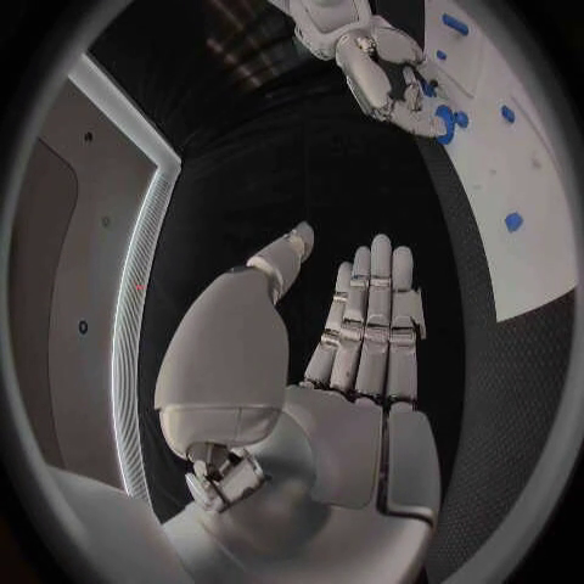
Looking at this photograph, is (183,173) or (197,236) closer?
(197,236)

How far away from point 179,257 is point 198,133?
103.1cm

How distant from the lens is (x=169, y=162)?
1.15 meters

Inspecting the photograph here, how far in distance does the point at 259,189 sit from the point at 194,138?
1.12 m

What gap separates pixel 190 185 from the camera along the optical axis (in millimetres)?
1121

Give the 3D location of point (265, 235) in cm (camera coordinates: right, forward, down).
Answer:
(-12.7, 70.9, -19.9)

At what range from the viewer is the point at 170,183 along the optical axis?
120.0cm

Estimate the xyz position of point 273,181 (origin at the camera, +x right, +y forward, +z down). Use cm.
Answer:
(-11.1, 78.3, -45.3)

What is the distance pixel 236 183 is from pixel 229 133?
0.67 m

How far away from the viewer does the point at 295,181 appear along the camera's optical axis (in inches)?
28.50

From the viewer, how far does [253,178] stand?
2.792ft

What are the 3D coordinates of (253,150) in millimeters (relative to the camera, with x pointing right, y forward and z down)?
(-274, 942, -758)

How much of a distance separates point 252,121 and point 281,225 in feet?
3.38

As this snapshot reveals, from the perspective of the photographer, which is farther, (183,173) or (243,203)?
(183,173)

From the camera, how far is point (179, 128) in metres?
1.01

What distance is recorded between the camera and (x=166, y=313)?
2.783ft

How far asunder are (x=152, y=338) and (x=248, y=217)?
89.8cm

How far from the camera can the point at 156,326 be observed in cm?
85.4

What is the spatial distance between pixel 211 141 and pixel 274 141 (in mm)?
845

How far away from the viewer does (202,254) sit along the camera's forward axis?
0.84 m
